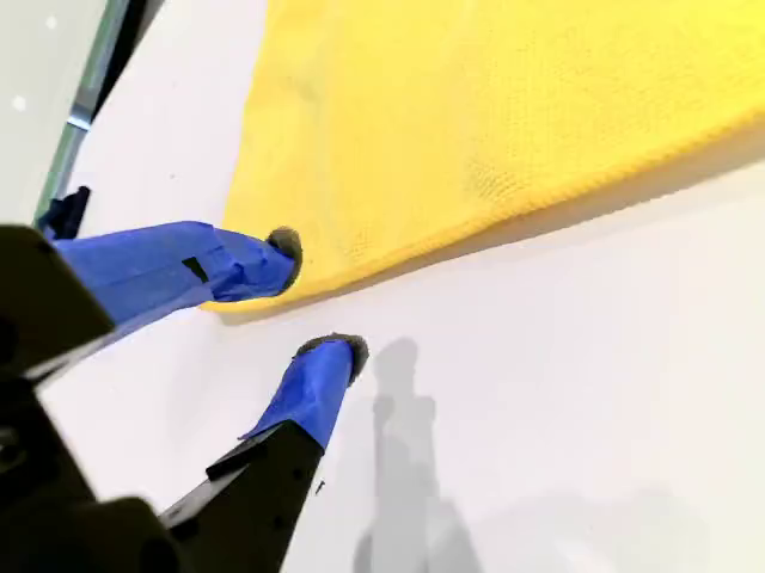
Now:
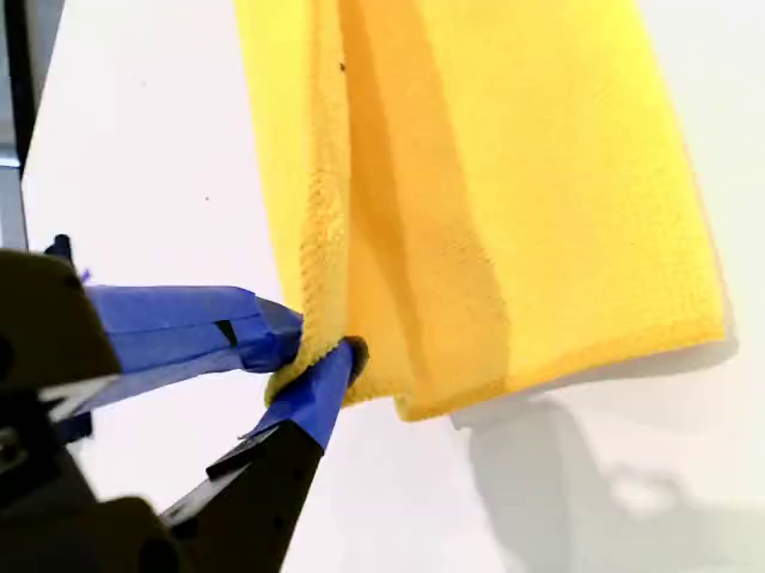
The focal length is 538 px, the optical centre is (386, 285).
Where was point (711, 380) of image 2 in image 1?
[310, 314]
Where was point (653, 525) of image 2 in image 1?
[257, 413]
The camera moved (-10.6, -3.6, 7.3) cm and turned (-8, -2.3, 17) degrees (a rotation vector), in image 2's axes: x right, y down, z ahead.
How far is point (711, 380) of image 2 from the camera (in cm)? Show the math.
Same point in image 1: (310, 314)
Lens distortion: small
With the camera's turn undone = (310, 314) rotated by (8, 2.3, -17) degrees = (332, 258)
Parallax in x = 332 - 711 = -379 px
Pixels from centre = 332 - 386 = -54 px
Depth = (focal length · move right - pixels from centre · move ahead) / parallax = (538 · (-10.6) - (-54) · 7.3) / (-379) = (-5702.8 - (-394.2)) / (-379) = -5308.6 / (-379) = 14.0 cm
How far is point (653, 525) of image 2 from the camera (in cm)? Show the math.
Same point in image 1: (257, 413)
Lens distortion: small
With the camera's turn undone = (257, 413) rotated by (8, 2.3, -17) degrees = (313, 364)
Parallax in x = 313 - 653 = -340 px
Pixels from centre = 313 - 386 = -73 px
Depth = (focal length · move right - pixels from centre · move ahead) / parallax = (538 · (-10.6) - (-73) · 7.3) / (-340) = (-5702.8 - (-532.9)) / (-340) = -5169.9 / (-340) = 15.2 cm
